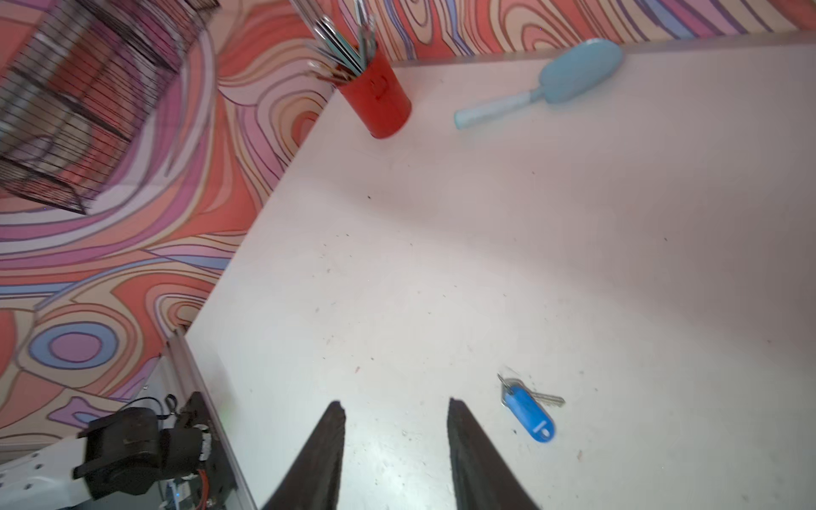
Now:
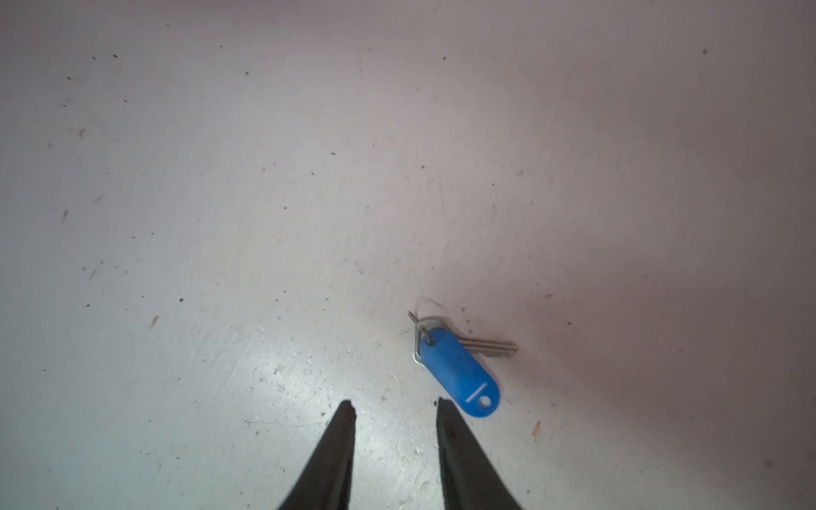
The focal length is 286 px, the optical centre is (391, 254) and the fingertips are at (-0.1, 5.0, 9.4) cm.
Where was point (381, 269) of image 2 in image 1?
[482, 349]
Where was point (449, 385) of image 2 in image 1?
[522, 420]
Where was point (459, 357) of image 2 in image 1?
[528, 403]
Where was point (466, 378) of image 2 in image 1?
[533, 416]
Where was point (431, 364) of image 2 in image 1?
[511, 406]
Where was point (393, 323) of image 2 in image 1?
[488, 381]
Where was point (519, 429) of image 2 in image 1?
[569, 453]
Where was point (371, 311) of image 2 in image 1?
[476, 373]
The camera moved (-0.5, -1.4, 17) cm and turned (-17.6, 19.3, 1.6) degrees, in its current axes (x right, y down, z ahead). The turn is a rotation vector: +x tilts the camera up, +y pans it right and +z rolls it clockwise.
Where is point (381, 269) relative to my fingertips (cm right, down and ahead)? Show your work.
In image 1: (482, 349)
Lens distortion: small, but non-square pixels can throw off triangulation
Depth by eye ≈ 16.7 cm
Right of the camera = (x − centre x) × depth / focal length = (381 − 391) × 16.7 / 286 = -0.6 cm
Down from the camera = (y − centre y) × depth / focal length = (269 − 254) × 16.7 / 286 = 0.9 cm
From the fingertips = (right, down, depth) − fingertips = (-0.6, 0.9, 16.7) − (-0.1, 5.0, 9.4) = (-0.5, -4.1, 7.3) cm
Between the fingers? no
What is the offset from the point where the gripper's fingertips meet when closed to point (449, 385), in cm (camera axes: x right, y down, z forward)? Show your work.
In image 1: (522, 420)
Lens distortion: small, but non-square pixels can throw off triangulation
Depth by eye ≈ 14.6 cm
Right of the camera ≈ 3.0 cm
Down from the camera ≈ 6.3 cm
From the fingertips = (right, down, depth) − fingertips = (3.0, 6.3, 14.6) − (-0.1, 5.0, 9.4) = (3.1, 1.3, 5.2) cm
Between the fingers? no
